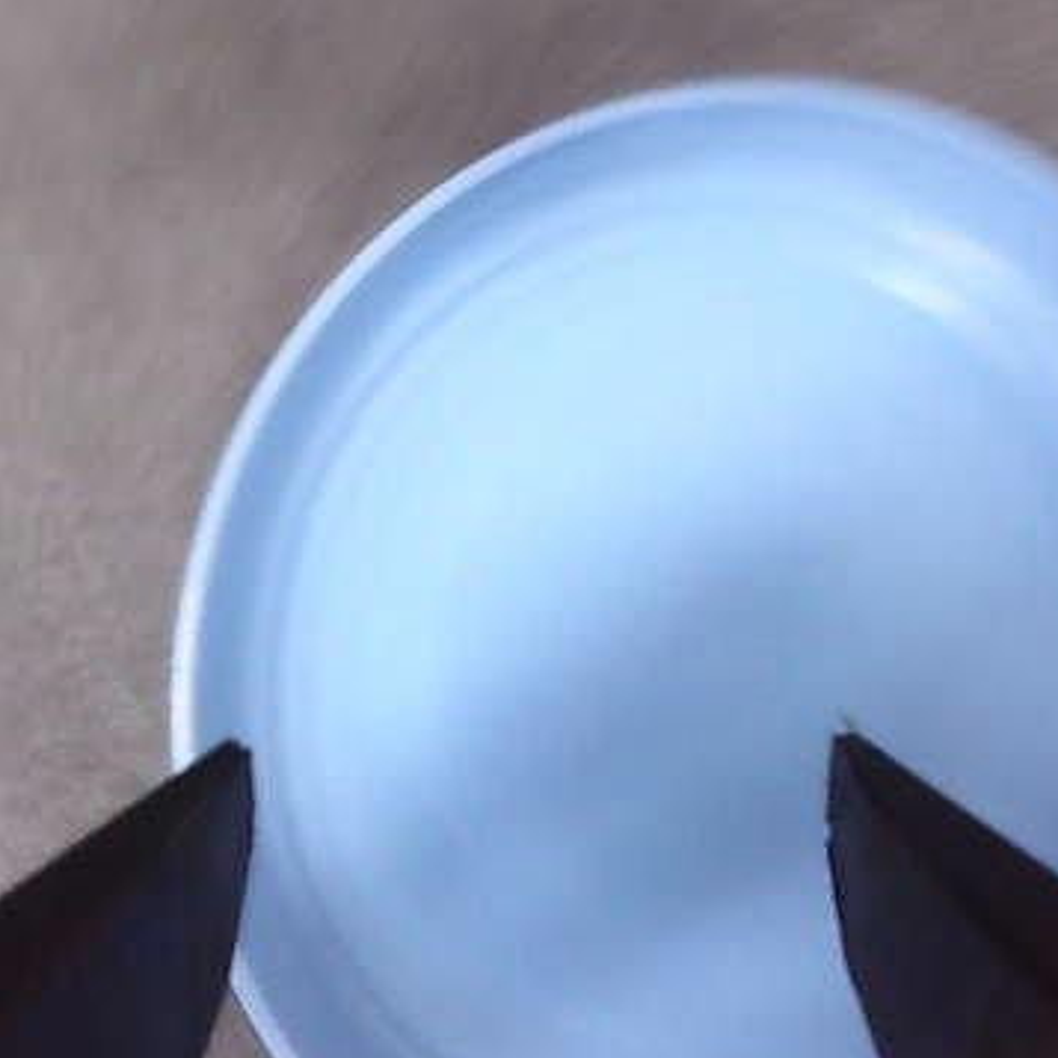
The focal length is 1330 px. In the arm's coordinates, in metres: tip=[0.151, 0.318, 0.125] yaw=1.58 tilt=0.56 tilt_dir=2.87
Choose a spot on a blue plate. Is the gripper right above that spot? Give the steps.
Blue plate: at (757, 416)
Going straight down, the gripper lands at: (434, 737)
Error right in the image ≈ 0.056 m
Error up in the image ≈ 0.056 m
Image right, in the arm's axes = (cos(yaw), sin(yaw)) = (cos(1.58), sin(1.58)) = (-0.009, 1.000)
Image up, in the arm's axes = (-sin(yaw), cos(yaw)) = (-1.000, -0.009)
Move = error right · image right + error up · image up = 0.056 · (-0.009, 1.000) + 0.056 · (-1.000, -0.009) = (-0.057, 0.055) m
Goal = tip + move = (0.151, 0.318) + (-0.057, 0.055) = (0.094, 0.373) m
Length of the move = √((-0.057)² + 0.055²) = 0.079 m
Lined up (within 0.02 m)? 0.079 ≥ 0.02, so no
